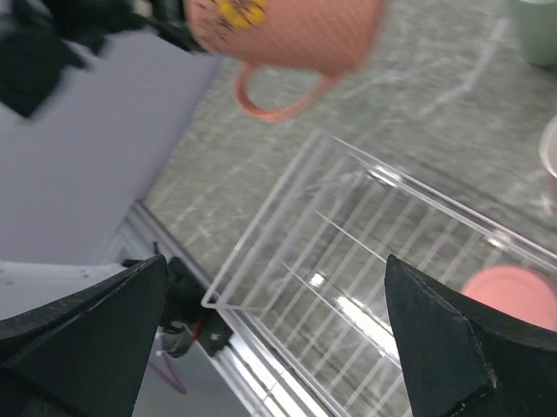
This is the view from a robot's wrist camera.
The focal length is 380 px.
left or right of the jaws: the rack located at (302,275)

right

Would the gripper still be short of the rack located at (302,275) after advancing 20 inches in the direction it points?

nope

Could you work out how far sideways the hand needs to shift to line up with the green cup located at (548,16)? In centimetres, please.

right 24.8 centimetres

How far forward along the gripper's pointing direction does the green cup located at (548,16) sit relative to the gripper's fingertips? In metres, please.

~0.290 metres

